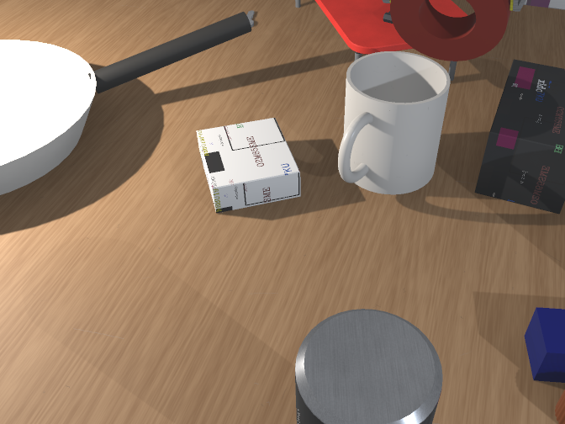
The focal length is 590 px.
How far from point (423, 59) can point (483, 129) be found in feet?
0.403

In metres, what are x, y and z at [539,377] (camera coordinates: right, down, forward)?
(0.170, 0.109, 0.383)

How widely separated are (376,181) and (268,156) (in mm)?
97

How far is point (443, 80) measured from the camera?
499mm

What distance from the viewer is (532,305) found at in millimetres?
431

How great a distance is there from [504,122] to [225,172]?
0.782ft

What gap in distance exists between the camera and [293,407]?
14.97 inches

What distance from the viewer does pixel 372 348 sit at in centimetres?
26.7

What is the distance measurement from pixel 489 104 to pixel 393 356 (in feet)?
1.444

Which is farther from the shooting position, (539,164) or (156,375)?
(539,164)

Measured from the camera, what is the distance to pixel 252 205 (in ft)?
1.704

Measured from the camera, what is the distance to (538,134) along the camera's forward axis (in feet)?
1.556

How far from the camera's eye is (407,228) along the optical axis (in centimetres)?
49.4

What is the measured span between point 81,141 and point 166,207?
13.9 centimetres

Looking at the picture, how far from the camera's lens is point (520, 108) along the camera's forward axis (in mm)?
501

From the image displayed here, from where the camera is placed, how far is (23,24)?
78.7cm

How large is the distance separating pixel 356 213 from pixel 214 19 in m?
0.406

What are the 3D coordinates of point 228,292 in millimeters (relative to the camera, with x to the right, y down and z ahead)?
(-41, 61, 451)

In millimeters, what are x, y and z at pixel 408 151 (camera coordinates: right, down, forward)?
(106, -51, 494)
